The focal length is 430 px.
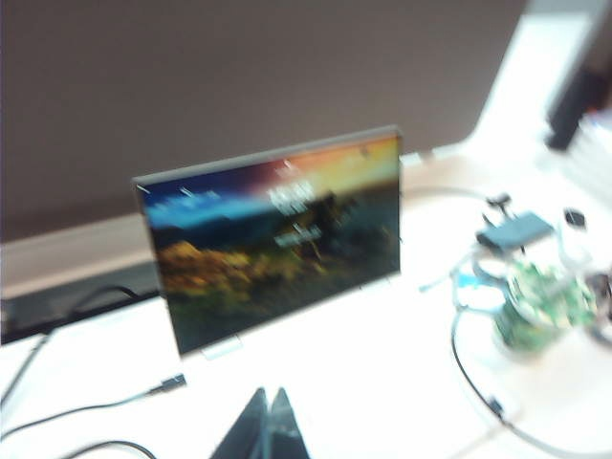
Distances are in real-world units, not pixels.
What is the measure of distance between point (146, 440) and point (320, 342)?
0.195 metres

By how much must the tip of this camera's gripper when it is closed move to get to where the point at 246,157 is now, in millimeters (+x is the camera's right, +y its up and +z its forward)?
(-58, 110, 332)

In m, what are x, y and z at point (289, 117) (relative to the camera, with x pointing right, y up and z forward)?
(-0.034, 0.156, 0.596)

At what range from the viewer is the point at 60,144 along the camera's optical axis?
1.570ft

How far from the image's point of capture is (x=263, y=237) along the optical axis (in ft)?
1.519

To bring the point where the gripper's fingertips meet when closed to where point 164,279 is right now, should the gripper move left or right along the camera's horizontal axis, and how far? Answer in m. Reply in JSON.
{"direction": "left", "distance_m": 0.136}

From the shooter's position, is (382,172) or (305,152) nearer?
(305,152)

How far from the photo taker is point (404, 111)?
0.698m

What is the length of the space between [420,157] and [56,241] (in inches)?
23.95

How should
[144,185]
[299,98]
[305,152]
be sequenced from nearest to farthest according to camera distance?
[144,185] → [305,152] → [299,98]

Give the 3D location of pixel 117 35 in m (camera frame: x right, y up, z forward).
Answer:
(-0.197, 0.195, 0.437)

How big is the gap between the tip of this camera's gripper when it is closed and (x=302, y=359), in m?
0.389

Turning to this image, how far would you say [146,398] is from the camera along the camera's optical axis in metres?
0.430

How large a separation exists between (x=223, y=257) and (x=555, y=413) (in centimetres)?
38.7

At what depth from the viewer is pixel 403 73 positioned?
0.643 meters

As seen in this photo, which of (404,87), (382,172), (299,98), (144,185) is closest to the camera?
(144,185)

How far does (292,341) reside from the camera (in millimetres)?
486

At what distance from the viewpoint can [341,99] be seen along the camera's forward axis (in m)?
0.620

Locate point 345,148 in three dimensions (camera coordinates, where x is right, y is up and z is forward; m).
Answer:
(0.035, 0.091, 0.480)

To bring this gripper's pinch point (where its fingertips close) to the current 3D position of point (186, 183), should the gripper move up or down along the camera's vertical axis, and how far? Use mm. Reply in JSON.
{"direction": "up", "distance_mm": 82}

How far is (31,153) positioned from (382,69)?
454 millimetres

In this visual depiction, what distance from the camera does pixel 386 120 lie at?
2.265 ft

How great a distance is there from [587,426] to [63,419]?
52.3 centimetres

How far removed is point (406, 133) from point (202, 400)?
1.718ft

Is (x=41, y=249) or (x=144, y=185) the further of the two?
(x=41, y=249)

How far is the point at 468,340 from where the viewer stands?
0.520 metres
